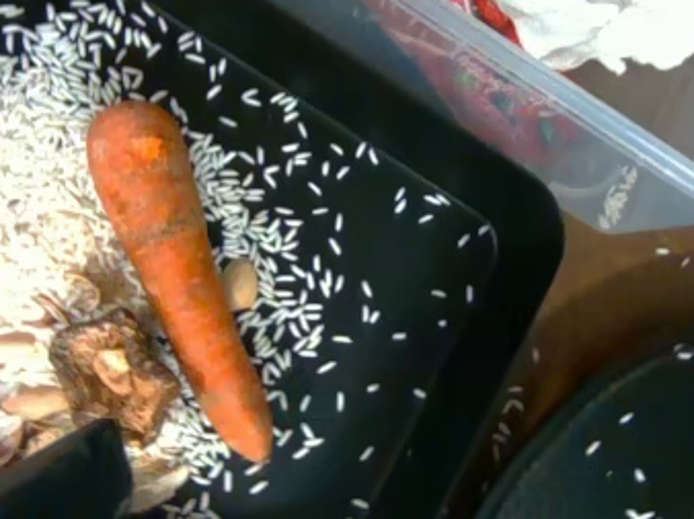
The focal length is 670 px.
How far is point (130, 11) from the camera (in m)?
0.251
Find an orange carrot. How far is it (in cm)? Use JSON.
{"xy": [142, 175], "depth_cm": 21.4}
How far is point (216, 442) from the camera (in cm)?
23.4
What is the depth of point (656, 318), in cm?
30.2
